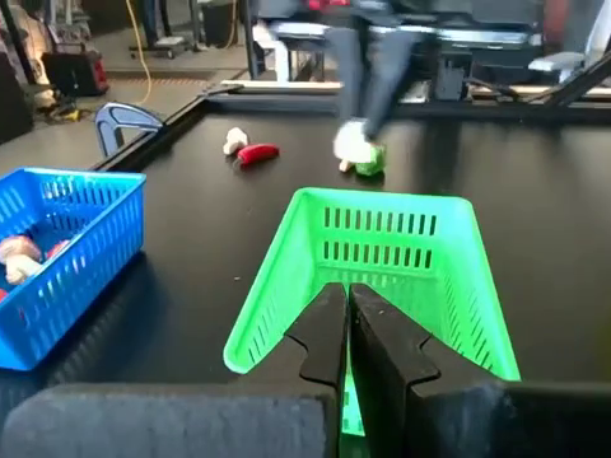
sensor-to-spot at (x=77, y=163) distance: 264.0 cm.
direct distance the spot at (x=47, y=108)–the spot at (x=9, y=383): 392.4 cm.
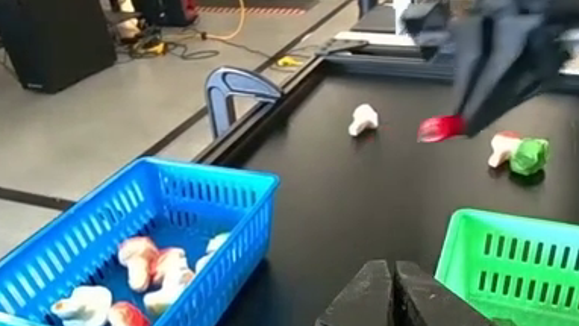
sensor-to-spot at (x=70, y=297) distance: 30.0 cm.
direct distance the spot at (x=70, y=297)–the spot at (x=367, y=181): 23.3 cm.
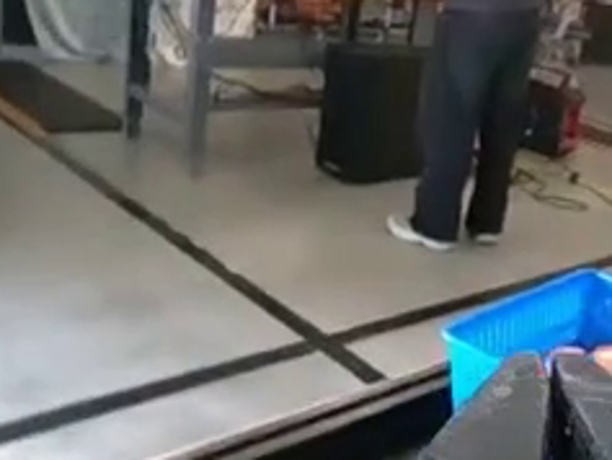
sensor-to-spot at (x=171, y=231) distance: 293.8 cm.
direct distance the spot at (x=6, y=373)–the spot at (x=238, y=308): 62.9 cm.
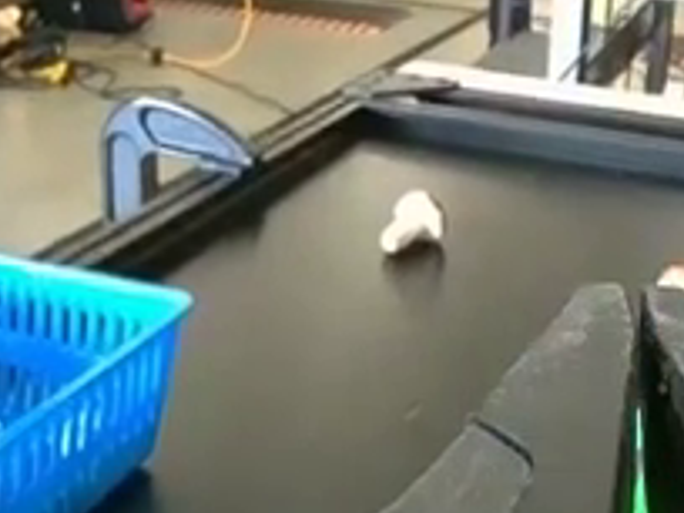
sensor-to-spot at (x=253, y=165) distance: 59.3 cm.
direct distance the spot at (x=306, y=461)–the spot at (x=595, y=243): 22.8 cm.
